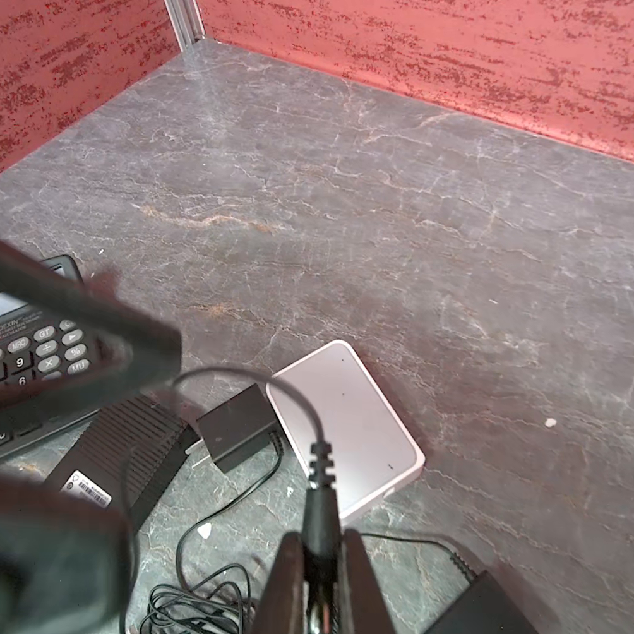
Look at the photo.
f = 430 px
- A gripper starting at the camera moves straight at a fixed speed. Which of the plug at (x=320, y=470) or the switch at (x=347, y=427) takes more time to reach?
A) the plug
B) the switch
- B
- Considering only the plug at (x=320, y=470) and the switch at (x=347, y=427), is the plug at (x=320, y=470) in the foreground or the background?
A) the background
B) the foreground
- B
